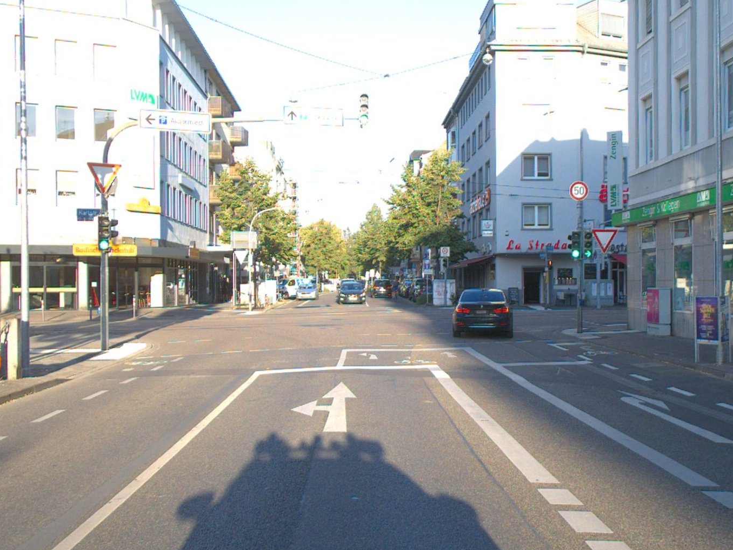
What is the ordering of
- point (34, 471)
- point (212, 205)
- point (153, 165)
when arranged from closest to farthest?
point (34, 471) < point (153, 165) < point (212, 205)

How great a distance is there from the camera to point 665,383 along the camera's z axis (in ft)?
47.9

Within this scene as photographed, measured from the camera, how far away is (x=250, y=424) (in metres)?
9.76

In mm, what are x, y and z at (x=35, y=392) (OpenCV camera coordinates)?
(-5155, 1749, 13728)

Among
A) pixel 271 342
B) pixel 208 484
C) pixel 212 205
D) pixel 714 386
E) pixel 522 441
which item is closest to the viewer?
pixel 208 484

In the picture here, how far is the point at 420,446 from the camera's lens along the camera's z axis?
827 centimetres

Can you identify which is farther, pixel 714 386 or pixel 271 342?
pixel 271 342

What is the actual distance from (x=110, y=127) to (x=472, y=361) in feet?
113

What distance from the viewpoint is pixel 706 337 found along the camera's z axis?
17.0 m

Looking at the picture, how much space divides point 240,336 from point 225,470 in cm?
1760

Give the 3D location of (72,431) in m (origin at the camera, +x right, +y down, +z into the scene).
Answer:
(-3.31, 1.68, 9.93)

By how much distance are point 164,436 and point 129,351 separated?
12406 millimetres

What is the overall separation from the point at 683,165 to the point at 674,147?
2.92 ft

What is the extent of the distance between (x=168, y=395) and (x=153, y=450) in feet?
14.2

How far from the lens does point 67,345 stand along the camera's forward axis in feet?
72.9

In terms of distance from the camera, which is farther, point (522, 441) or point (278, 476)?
point (522, 441)

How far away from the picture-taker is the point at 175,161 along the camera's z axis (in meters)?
51.6

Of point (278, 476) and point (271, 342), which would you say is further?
point (271, 342)

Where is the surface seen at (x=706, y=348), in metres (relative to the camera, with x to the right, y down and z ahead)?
(7.62, 1.56, 19.34)

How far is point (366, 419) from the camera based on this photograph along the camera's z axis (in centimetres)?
985

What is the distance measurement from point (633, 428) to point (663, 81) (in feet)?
60.7

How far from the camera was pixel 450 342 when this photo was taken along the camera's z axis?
75.2ft

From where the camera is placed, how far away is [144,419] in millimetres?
10566
